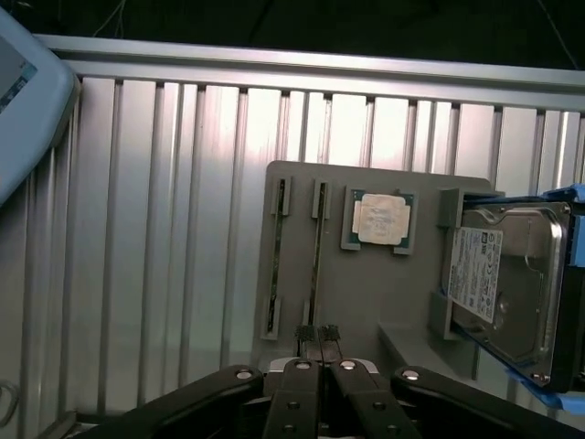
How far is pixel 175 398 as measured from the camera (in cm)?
8.8

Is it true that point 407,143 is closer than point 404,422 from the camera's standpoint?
No

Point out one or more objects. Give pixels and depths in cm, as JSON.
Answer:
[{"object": "silver processor chip", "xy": [378, 219], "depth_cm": 31.8}]

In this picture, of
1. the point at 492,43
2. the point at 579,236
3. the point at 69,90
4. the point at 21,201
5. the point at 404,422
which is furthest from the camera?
the point at 492,43

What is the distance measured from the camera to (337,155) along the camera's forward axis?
1.102 ft

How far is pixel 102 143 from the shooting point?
34.1 cm

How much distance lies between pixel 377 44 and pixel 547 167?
0.923m

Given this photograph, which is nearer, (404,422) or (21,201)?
(404,422)

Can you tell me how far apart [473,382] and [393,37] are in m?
1.068

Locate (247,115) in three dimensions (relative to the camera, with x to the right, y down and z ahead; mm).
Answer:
(-41, -102, 338)

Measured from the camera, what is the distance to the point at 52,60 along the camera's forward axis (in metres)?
0.308

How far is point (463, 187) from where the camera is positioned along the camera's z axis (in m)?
0.329

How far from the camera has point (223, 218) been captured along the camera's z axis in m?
0.339

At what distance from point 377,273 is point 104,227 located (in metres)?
0.262

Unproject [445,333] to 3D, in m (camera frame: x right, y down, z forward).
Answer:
(0.127, 0.090, 0.296)

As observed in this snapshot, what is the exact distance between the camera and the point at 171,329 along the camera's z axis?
34.4 centimetres

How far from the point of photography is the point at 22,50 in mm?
309

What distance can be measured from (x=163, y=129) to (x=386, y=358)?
0.983 feet
